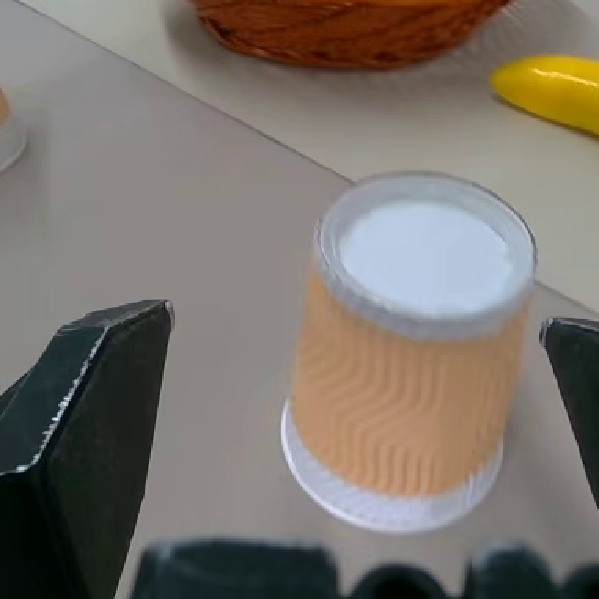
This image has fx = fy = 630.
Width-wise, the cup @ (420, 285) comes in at 5.8 cm.
